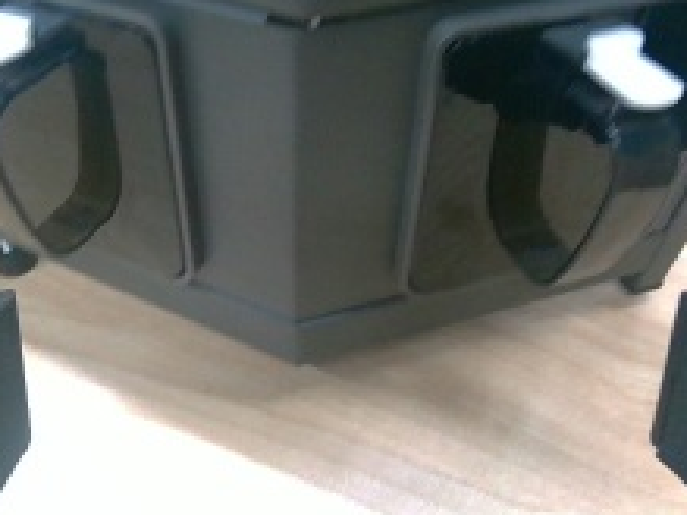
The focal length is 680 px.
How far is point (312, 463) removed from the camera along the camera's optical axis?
19.2 centimetres

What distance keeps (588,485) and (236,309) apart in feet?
0.355

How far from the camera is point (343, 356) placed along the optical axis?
0.714ft

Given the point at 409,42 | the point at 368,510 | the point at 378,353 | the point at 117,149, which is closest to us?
the point at 409,42

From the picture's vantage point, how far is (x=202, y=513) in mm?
180

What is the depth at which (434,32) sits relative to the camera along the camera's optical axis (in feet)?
0.438

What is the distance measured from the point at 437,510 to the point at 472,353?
0.054 metres

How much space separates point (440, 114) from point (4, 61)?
0.092 metres

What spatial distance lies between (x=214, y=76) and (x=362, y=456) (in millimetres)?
113

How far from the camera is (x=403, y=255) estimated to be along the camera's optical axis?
0.555 ft

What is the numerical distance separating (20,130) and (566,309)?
0.177m

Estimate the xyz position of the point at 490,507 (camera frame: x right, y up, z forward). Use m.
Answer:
(0.039, -0.067, 0.187)

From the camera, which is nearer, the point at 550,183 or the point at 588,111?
the point at 588,111

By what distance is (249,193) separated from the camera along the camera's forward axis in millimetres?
155

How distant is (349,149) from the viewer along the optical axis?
5.76 inches

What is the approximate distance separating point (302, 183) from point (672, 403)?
0.271ft

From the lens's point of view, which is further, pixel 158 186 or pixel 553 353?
pixel 553 353

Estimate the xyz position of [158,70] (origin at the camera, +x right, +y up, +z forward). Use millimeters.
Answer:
(-39, 39, 139)

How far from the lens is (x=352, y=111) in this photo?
14.0cm

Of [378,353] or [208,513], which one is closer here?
[208,513]

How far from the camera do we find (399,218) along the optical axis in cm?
16.5

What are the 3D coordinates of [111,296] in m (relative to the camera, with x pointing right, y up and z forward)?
(-0.081, -0.014, 0.230)

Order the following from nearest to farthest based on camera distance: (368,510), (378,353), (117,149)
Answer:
(117,149) < (368,510) < (378,353)
